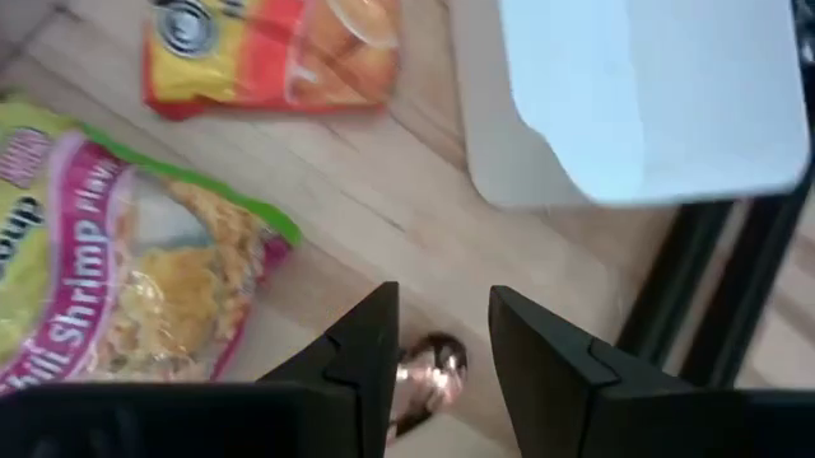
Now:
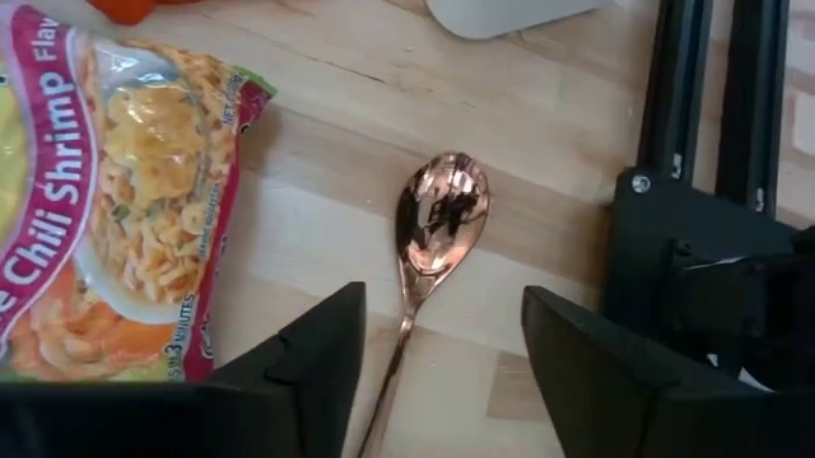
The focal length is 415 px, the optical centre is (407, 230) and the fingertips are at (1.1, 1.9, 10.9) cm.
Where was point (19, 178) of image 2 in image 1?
[27, 318]
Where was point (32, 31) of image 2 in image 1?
[83, 179]
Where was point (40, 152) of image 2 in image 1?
[56, 293]
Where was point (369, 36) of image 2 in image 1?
[405, 182]
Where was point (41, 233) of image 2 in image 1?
[36, 368]
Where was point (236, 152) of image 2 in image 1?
[244, 317]
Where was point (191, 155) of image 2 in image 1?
[202, 318]
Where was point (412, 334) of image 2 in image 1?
out of view
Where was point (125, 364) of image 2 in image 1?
out of view
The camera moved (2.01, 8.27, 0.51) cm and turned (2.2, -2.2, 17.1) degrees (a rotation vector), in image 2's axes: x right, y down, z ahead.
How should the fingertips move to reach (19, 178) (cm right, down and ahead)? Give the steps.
Match in image 1: (27, 318)
Lens distortion: small
With the camera's turn undone = (27, 318) rotated by (-2.2, 2.2, -17.1) degrees = (94, 435)
Disparity in y = 435 - 178 = 257 px
Pixels from centre = 435 - 230 = 205 px
Depth = (focal length · move down - pixels from centre · move ahead) / disparity = (415 · 8.27 - 205 · 0.51) / 257 = (3432.05 - 104.55) / 257 = 3327.5 / 257 = 12.9 cm
Right of the camera = (x - centre x) · depth / focal length = (19 - 407) · 12.9 / 415 = -12.1 cm
Down from the camera = (y - centre y) · depth / focal length = (178 - 230) · 12.9 / 415 = -1.6 cm
Offset = (right, down, depth) - fingertips = (-12.1, -1.6, 12.9) - (1.1, 1.9, 10.9) = (-13.2, -3.5, 2.0) cm
Between the fingers? no
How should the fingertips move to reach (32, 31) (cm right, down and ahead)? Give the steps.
Match in image 1: (83, 179)
Lens distortion: small
With the camera's turn undone = (83, 179) rotated by (-2.2, 2.2, -17.1) degrees = (109, 288)
Disparity in y = 288 - 31 = 257 px
Pixels from centre = 288 - 230 = 58 px
Depth = (focal length · move down - pixels from centre · move ahead) / disparity = (415 · 8.27 - 58 · 0.51) / 257 = (3432.05 - 29.58) / 257 = 3402.47 / 257 = 13.2 cm
Right of the camera = (x - centre x) · depth / focal length = (32 - 407) · 13.2 / 415 = -11.9 cm
Down from the camera = (y - centre y) · depth / focal length = (31 - 230) · 13.2 / 415 = -6.3 cm
Offset = (right, down, depth) - fingertips = (-11.9, -6.3, 13.2) - (1.1, 1.9, 10.9) = (-13.0, -8.2, 2.3) cm
Between the fingers? no
